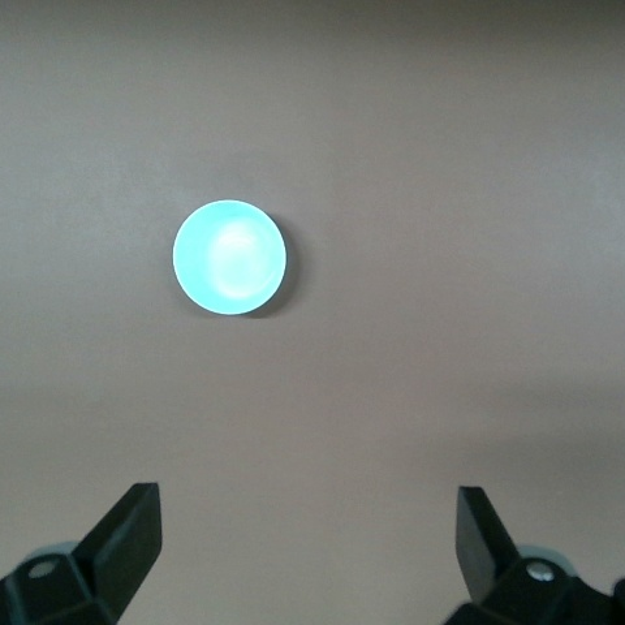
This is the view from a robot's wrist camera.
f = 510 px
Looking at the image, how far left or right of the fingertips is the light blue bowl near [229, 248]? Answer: 0.116 m to the left
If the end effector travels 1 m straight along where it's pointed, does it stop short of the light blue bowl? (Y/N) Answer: N
